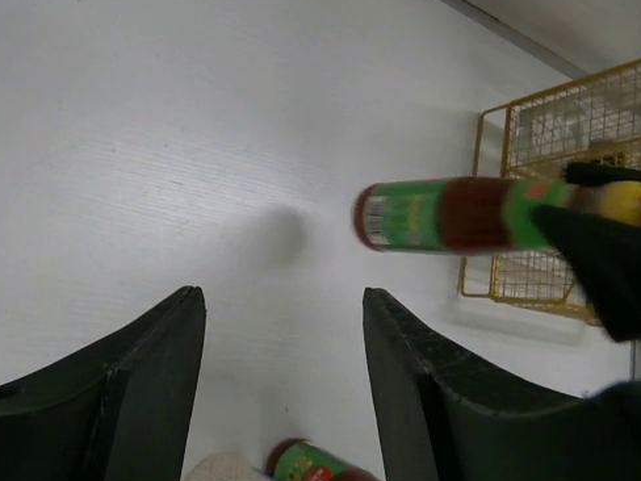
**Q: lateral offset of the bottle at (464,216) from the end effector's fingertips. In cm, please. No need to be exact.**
10 to the right

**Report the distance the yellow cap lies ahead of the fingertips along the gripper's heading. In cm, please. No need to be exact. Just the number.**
10

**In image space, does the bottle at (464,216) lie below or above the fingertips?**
above

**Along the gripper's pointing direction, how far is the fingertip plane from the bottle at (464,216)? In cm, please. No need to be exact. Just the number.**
12

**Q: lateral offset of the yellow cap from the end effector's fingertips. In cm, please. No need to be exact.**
17 to the right

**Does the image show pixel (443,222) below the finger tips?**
no

